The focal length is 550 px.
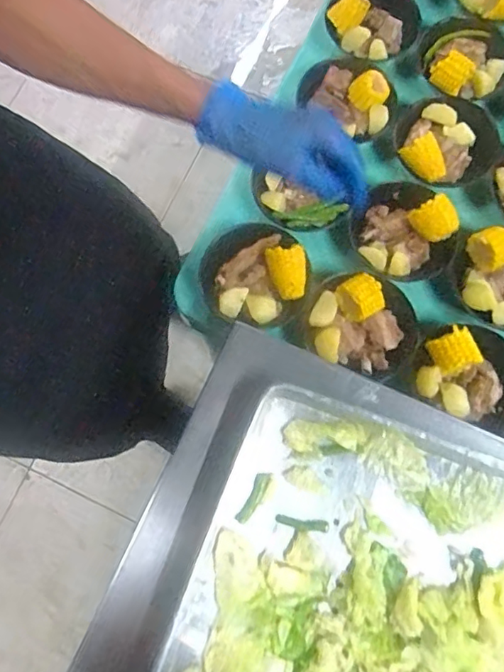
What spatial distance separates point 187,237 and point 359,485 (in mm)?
1084

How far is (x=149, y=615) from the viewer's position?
22.52 inches

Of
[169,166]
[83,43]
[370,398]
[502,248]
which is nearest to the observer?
[83,43]

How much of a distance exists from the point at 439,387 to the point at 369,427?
0.16 m

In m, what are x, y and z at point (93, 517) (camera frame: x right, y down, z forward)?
(-0.383, 0.430, 1.380)

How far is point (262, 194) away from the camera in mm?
735

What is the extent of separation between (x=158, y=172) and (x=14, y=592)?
1.09 meters

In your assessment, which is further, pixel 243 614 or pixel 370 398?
pixel 370 398

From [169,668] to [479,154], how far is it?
2.339ft

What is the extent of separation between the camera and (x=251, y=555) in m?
0.54

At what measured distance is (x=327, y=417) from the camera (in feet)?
1.87

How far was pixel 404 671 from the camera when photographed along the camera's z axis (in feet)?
1.72

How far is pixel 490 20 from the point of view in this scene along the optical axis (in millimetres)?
766

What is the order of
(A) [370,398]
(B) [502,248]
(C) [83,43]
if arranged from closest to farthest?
(C) [83,43]
(A) [370,398]
(B) [502,248]

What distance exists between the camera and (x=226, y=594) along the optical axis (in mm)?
540

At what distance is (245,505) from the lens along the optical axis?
0.56 meters

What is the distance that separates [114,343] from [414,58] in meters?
0.60

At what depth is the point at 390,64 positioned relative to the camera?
769 millimetres

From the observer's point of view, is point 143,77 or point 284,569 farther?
point 284,569

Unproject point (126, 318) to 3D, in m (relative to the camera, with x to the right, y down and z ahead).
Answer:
(-0.175, -0.027, 0.768)

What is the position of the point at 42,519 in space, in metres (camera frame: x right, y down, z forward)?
(-0.508, 0.436, 1.388)

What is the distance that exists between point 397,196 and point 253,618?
0.53m

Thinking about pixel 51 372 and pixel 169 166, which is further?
pixel 169 166
